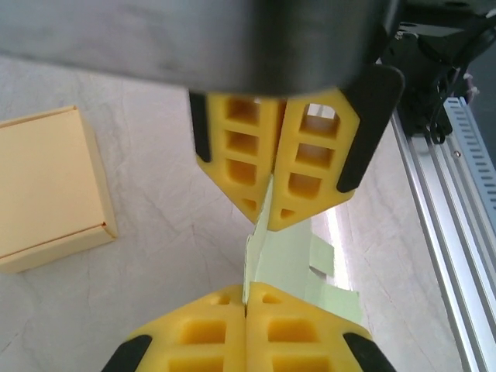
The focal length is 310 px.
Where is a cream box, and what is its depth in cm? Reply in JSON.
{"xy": [46, 186], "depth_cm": 29.7}
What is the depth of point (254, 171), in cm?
10.7
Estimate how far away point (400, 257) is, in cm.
35.5
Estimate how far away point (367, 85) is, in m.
0.071
